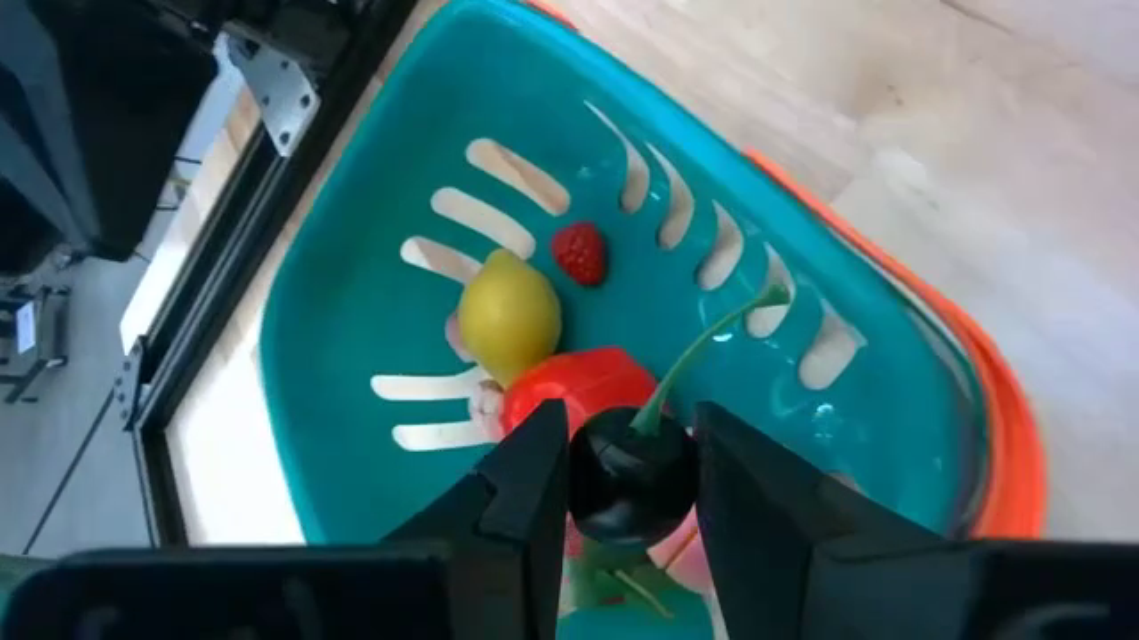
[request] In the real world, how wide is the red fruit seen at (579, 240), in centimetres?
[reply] About 2.2 cm, judging by the image.
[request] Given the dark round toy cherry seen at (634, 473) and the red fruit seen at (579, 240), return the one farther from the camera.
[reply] The red fruit is further away.
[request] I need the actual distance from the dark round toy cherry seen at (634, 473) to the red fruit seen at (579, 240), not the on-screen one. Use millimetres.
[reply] Somewhere around 158 mm.
